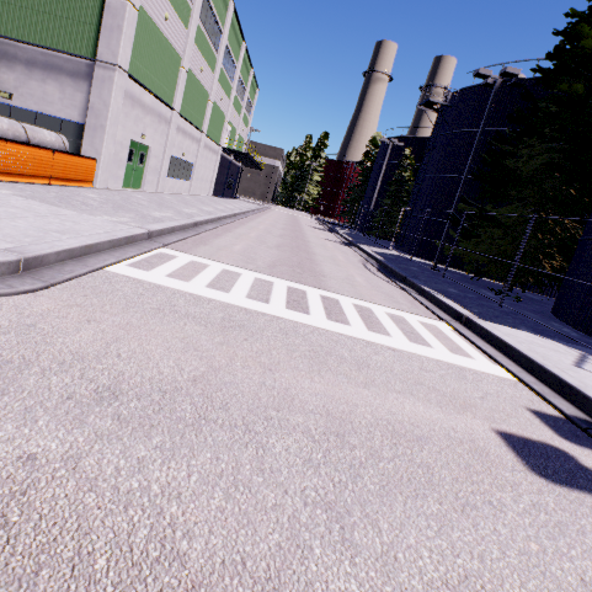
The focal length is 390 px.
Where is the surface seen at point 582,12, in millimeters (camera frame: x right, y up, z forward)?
(12709, 12681, 17964)

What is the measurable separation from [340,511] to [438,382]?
3.16 metres

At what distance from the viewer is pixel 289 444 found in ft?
9.87

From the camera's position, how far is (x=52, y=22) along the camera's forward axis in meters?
14.7

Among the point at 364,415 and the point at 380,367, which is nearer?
the point at 364,415

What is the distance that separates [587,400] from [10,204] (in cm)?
1008

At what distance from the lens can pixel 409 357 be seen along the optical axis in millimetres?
5925

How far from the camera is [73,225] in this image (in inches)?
275

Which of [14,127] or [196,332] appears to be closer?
[196,332]

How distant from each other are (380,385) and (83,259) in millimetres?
4667

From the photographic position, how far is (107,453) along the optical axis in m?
2.35

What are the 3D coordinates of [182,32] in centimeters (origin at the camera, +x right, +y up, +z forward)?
(-648, 1506, 2105)

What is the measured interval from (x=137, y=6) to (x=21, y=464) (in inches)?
748

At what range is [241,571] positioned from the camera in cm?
193

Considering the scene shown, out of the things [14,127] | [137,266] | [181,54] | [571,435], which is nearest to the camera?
[571,435]

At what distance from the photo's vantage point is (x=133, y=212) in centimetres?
1402

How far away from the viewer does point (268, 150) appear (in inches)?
3014

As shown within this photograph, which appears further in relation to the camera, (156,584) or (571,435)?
(571,435)

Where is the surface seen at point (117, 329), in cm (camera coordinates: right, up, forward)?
(-187, -34, 399)

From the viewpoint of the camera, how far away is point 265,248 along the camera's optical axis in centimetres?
1320

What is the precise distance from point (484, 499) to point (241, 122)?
1986 inches

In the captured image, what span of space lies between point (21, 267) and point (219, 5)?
29759 millimetres

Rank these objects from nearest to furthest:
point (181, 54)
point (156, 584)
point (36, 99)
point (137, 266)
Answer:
point (156, 584)
point (137, 266)
point (36, 99)
point (181, 54)
